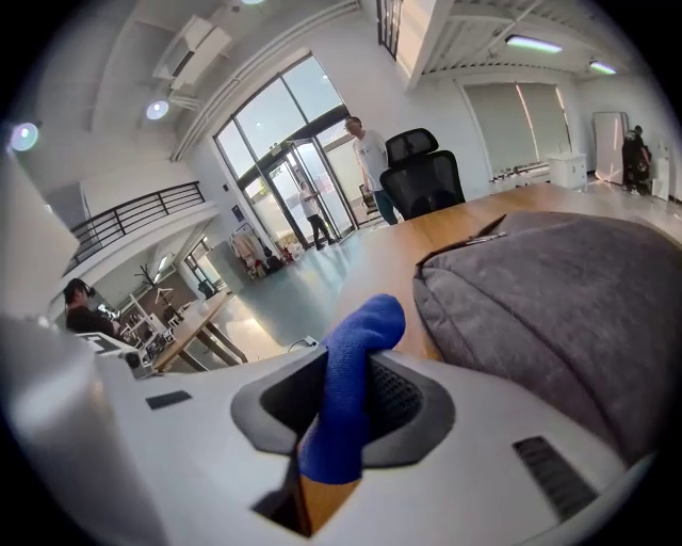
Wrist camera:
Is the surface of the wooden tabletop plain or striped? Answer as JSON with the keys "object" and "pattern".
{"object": "wooden tabletop", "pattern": "plain"}

Between the spot at [418, 322] and the spot seen at [346, 396], what's the distance? Report lengths in m. Number only.
0.22

Seen from the camera, which is farther off, the spot at [464, 187] or the spot at [310, 336]?
spot at [464, 187]

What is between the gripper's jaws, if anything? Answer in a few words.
A soft-looking blue object

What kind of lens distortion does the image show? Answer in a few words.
Wide-angle fisheye distortion

